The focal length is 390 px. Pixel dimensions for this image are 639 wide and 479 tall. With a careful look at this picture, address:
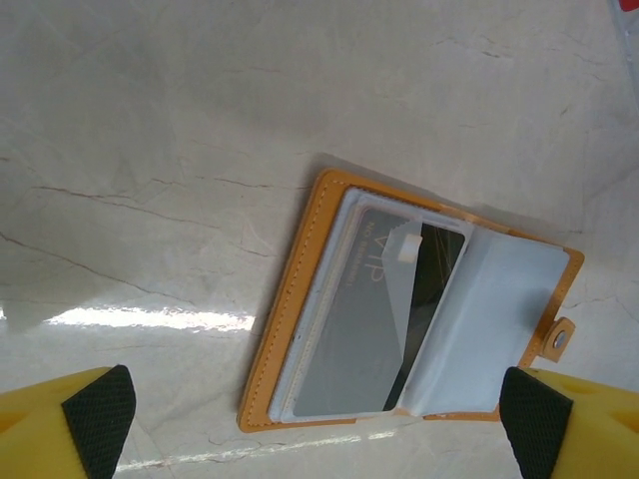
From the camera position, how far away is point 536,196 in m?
0.190

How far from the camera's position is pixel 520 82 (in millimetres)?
160

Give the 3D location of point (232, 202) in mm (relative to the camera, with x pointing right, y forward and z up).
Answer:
(-26, 123, 12)

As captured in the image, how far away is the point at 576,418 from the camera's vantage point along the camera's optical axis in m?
0.068

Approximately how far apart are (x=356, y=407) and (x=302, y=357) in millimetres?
41

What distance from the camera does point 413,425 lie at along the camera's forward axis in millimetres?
209

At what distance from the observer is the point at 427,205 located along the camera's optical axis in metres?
0.154

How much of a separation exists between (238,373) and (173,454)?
0.128ft

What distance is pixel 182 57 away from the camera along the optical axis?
10.4 centimetres

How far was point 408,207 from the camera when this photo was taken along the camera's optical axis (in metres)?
0.144

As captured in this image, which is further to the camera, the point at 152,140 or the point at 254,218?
the point at 254,218

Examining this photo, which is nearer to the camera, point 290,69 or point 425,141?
point 290,69

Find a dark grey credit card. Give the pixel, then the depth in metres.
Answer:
(350,339), 0.152 metres

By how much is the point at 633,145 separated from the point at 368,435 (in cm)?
21.1

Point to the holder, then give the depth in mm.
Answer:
[300, 299], 140 mm

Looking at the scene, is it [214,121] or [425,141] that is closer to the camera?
[214,121]

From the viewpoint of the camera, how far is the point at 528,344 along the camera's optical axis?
0.662ft

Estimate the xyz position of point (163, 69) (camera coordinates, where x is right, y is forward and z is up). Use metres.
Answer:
(-0.040, 0.103, 0.045)

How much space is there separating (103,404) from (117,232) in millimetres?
49
